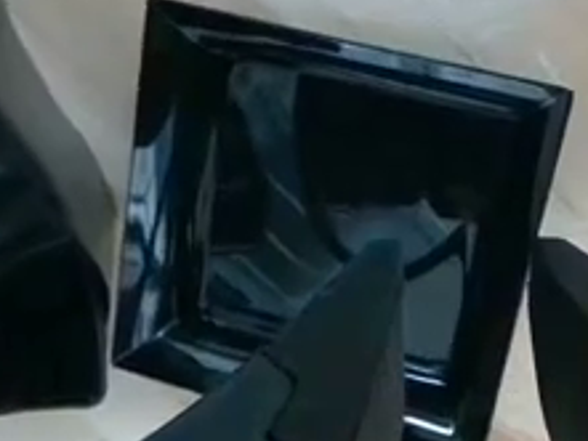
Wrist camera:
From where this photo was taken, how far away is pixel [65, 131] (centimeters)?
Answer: Approximately 15.6 centimeters.
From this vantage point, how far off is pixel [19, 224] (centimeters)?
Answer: Somewhere near 16.3 centimeters.
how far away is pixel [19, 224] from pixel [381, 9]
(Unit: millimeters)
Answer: Estimated: 77 millimeters.
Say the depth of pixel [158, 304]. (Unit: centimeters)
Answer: Close to 15.2 centimeters.
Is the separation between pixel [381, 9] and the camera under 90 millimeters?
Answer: No
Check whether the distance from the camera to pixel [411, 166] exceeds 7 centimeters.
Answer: Yes
